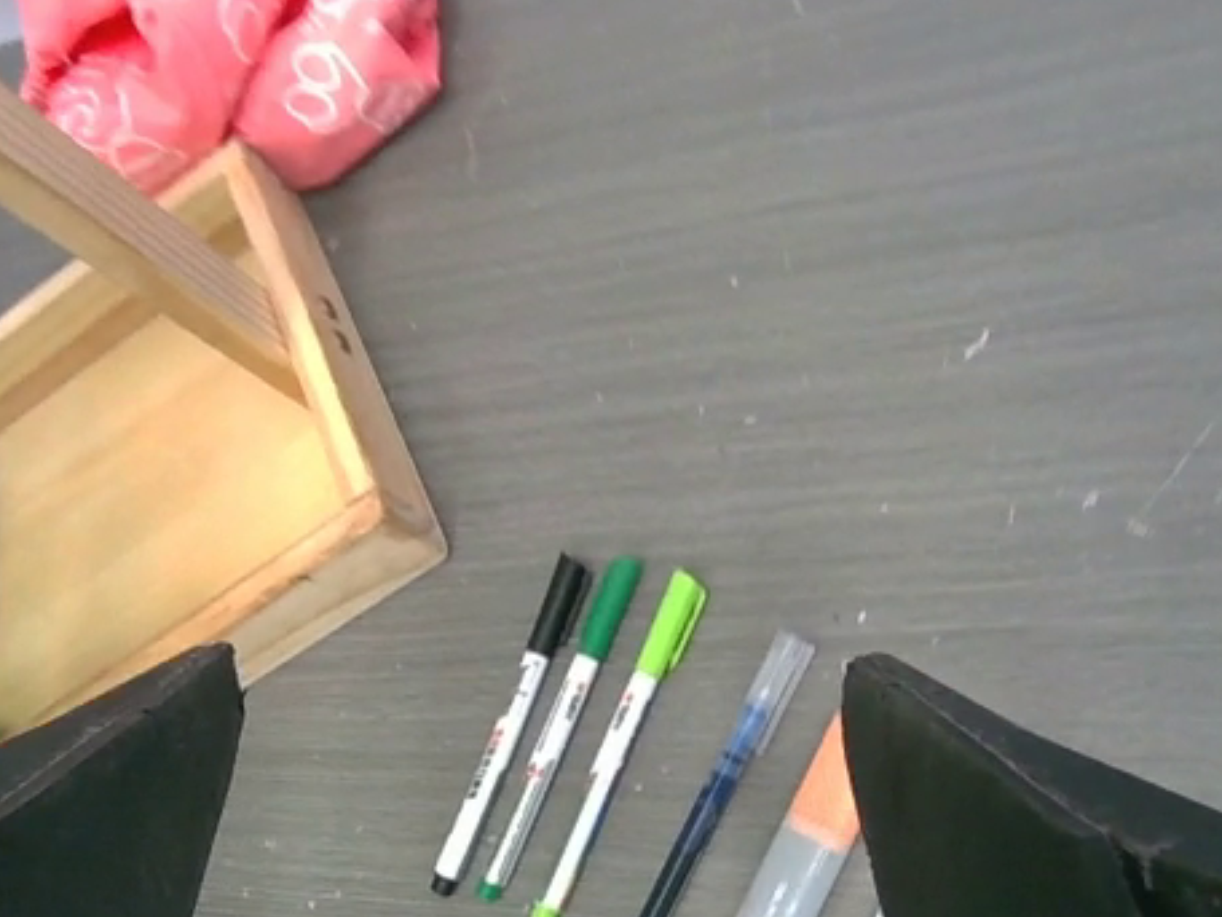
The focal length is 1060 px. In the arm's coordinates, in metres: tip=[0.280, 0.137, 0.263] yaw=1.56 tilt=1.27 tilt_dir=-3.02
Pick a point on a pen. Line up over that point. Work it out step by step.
Pen: pixel (789, 655)
Spot straight below the gripper: (821, 831)
Offset right in the picture ≈ -0.007 m
Offset up in the picture ≈ 0.062 m
Picture right, in the arm's axes = (cos(yaw), sin(yaw)) = (cos(1.56), sin(1.56)) = (0.011, 1.000)
Picture up, in the arm's axes = (-sin(yaw), cos(yaw)) = (-1.000, 0.011)
Move = offset right × picture right + offset up × picture up = -0.007 × (0.011, 1.000) + 0.062 × (-1.000, 0.011) = (-0.062, -0.006) m
Target = tip + move = (0.280, 0.137) + (-0.062, -0.006) = (0.218, 0.131) m
Length of the move = √((-0.062)² + (-0.006)²) = 0.062 m
Lined up to begin with (within 0.02 m)? 0.062 ≥ 0.02, so no
